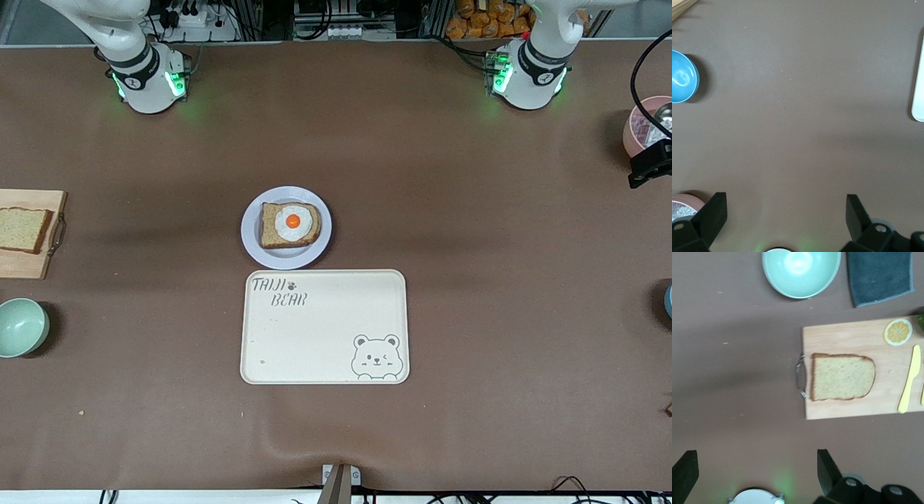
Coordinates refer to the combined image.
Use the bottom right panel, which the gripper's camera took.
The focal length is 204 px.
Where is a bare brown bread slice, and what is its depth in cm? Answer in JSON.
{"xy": [842, 376], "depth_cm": 48.2}
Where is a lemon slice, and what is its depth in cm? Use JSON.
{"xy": [898, 331], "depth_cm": 43.7}
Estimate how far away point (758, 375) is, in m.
0.49
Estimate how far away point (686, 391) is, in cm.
51.5
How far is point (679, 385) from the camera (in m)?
0.51
